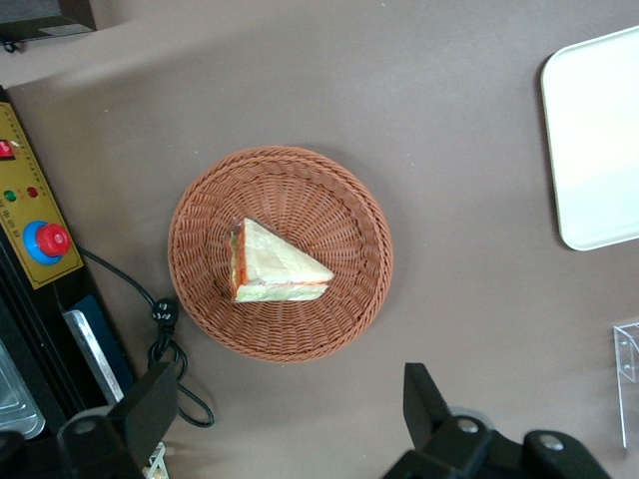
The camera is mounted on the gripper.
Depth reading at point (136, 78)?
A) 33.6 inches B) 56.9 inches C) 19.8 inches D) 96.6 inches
C)
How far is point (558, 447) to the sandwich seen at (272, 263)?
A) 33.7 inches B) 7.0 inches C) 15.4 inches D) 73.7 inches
C)
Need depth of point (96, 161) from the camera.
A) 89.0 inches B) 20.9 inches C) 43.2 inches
B)
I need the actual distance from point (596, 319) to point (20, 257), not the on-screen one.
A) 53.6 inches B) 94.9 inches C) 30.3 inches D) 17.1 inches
C)
